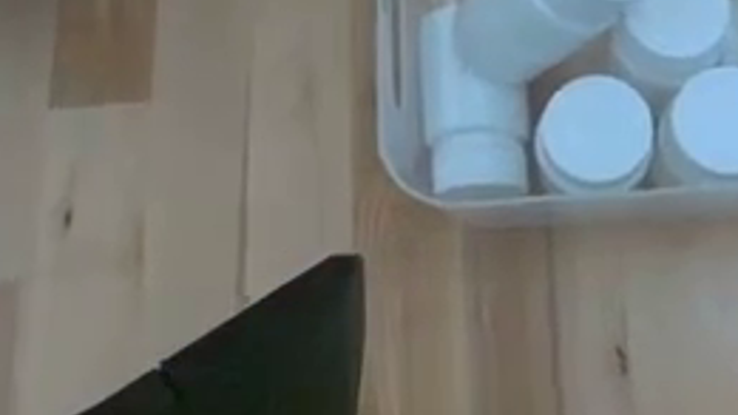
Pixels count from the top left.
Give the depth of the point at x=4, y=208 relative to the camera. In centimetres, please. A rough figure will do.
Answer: 41cm
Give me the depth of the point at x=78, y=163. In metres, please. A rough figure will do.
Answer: 0.41m
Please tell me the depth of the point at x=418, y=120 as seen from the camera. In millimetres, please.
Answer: 338mm
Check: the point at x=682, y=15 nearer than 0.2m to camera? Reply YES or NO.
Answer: NO
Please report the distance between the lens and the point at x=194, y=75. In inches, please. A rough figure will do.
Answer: 16in
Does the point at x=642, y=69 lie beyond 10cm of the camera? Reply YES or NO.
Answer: YES
